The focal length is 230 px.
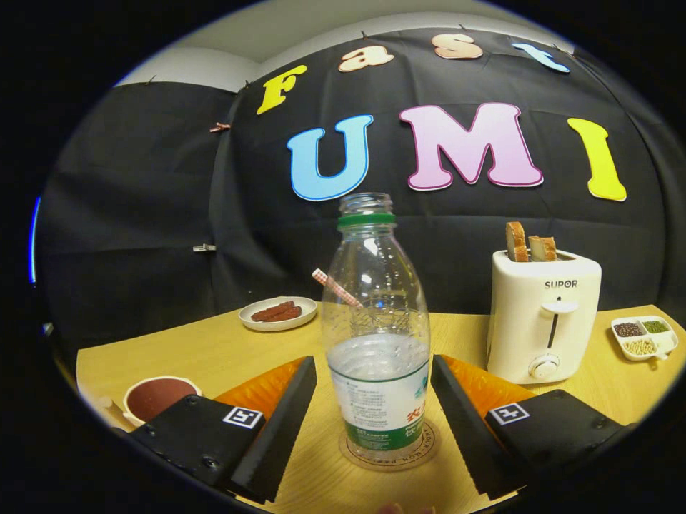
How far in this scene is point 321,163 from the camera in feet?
2.314

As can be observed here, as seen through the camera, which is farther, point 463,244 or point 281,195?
point 281,195

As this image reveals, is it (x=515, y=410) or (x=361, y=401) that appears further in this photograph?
(x=361, y=401)

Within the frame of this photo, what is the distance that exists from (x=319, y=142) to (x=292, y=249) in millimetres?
434

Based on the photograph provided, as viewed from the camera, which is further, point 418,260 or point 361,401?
point 418,260

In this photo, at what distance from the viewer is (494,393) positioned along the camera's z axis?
2.95 inches

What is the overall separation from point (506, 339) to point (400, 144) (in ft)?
1.947

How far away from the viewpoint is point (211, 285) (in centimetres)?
102.3

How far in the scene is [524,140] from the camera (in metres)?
0.386

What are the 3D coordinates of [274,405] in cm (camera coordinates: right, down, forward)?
(-3.4, 7.6, 8.3)

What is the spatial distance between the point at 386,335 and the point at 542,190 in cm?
57.7

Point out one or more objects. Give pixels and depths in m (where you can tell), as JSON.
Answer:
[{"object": "bottle", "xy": [378, 335], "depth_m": 0.109}, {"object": "cream toaster", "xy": [543, 318], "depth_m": 0.157}, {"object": "round coaster", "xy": [402, 461]}, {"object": "wooden bench", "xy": [211, 350], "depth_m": 0.366}, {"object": "thin striped stick", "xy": [336, 288], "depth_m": 0.120}, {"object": "small divided dish", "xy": [644, 337]}]

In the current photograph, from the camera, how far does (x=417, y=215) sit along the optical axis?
0.564 m

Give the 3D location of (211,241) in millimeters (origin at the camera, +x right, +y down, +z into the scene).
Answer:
(-658, -92, 1032)

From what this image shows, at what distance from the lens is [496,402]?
6.8cm

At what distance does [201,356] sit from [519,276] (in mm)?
499

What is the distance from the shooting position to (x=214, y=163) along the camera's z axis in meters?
1.018

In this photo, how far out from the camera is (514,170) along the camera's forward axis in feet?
1.367
